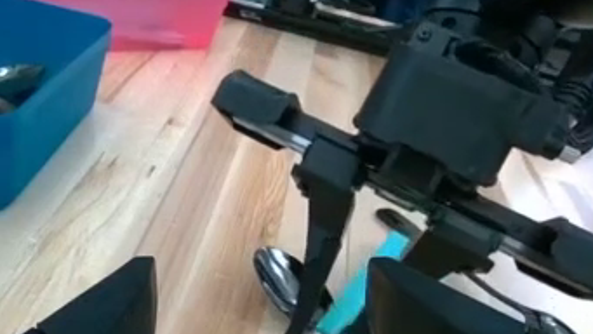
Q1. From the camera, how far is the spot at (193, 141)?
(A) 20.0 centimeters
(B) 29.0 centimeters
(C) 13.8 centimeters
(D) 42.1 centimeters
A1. (D) 42.1 centimeters

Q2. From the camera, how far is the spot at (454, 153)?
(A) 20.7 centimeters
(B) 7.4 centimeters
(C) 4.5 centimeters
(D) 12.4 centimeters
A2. (A) 20.7 centimeters

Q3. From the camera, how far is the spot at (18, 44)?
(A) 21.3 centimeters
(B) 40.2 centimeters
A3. (B) 40.2 centimeters

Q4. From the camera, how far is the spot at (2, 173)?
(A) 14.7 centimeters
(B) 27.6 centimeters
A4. (B) 27.6 centimeters

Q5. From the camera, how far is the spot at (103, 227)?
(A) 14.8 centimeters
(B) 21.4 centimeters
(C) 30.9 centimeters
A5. (C) 30.9 centimeters

